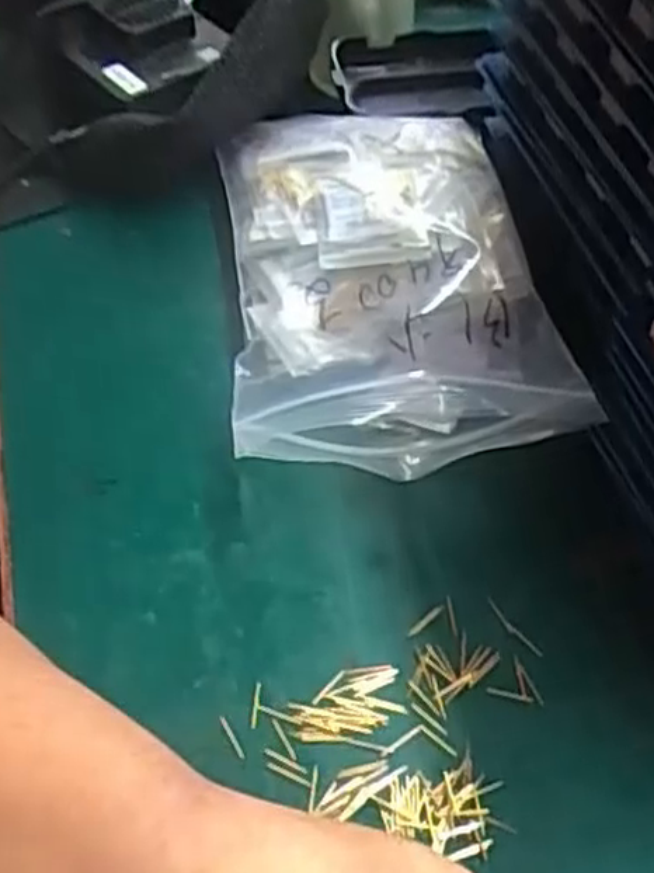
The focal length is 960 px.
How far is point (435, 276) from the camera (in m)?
0.403
